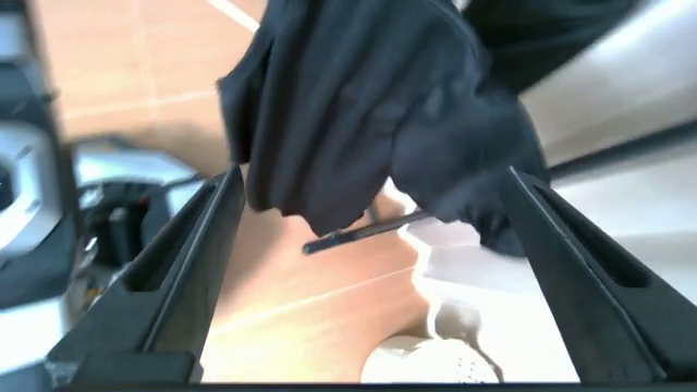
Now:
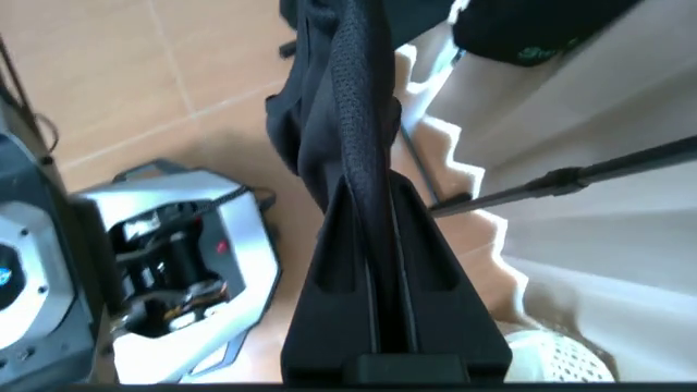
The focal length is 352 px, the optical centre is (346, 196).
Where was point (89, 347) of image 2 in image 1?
[66, 270]
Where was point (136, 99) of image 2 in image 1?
[94, 73]
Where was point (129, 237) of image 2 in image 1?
hidden
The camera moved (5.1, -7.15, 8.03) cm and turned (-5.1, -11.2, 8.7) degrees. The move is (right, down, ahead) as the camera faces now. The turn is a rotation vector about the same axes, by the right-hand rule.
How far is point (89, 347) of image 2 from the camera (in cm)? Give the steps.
Match in image 1: (66, 270)
Lens distortion: small
With the camera's turn undone = (66, 270) rotated by (5.1, 11.2, -8.7) degrees = (177, 262)
Shift in x = 177 - 89 = 88 px
Pixels from centre = 177 - 346 = -169 px
Depth = (focal length × move right - pixels from centre × move ahead) / shift = (352 × 5.1 - (-169) × 8.03) / 88 = (1795.2 - (-1357.07)) / 88 = 3152.27 / 88 = 35.8 cm
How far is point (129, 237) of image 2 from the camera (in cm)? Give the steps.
Match in image 1: hidden, so can't triangulate
Estimated depth ≈ 96.6 cm
